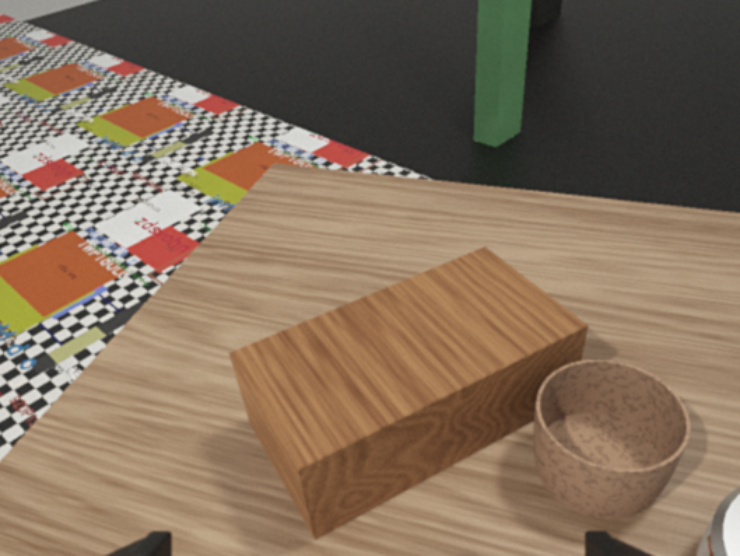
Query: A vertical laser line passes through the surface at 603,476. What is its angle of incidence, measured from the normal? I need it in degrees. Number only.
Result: 90
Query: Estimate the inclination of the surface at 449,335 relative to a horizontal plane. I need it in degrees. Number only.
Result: 0
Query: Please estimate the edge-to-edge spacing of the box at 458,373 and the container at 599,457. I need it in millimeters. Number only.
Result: 6
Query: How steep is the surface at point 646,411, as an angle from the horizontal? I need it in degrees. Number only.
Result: 86
